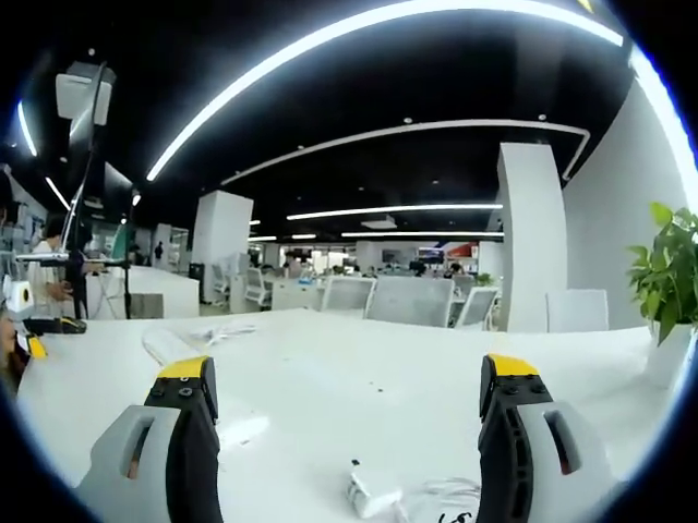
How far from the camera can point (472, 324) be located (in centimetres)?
145.2

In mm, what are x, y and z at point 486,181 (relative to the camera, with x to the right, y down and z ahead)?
(2287, -1312, 3157)

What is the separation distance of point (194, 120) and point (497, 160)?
392.7cm

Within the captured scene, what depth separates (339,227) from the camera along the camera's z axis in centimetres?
468.5

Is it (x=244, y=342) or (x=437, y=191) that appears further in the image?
(x=437, y=191)

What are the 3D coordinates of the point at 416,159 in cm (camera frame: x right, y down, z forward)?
(99.3, -148.8, 306.2)

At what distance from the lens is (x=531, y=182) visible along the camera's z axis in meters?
1.846

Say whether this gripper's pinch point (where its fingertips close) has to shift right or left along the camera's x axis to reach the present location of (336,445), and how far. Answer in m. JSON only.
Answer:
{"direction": "left", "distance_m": 0.025}

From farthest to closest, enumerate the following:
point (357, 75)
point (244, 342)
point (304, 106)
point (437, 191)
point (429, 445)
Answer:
point (437, 191) > point (304, 106) > point (357, 75) > point (244, 342) > point (429, 445)

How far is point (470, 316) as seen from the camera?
1.416 m

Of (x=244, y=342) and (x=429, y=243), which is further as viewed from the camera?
(x=429, y=243)

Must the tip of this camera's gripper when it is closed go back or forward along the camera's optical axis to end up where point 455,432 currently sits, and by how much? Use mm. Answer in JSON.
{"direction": "forward", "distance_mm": 91}

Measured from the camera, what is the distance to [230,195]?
4319 mm

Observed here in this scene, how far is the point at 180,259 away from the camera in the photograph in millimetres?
4634

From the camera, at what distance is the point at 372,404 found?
0.308m

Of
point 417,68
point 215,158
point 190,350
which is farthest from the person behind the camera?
point 215,158

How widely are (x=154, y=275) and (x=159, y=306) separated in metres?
0.702

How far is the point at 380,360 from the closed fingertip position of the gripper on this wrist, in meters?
0.426

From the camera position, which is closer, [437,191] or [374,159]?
[374,159]

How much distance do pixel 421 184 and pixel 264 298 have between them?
10.503 ft

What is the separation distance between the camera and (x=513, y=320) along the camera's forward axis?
1901 mm

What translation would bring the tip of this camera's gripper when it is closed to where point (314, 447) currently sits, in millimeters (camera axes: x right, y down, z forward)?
(-50, 160, 72)

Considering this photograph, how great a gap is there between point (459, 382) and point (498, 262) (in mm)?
4643

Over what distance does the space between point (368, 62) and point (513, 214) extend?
6.884 ft

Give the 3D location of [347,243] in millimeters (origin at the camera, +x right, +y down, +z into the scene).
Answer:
(-22, -345, 4623)

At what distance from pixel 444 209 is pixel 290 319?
4.169 m

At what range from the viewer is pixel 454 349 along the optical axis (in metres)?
0.578
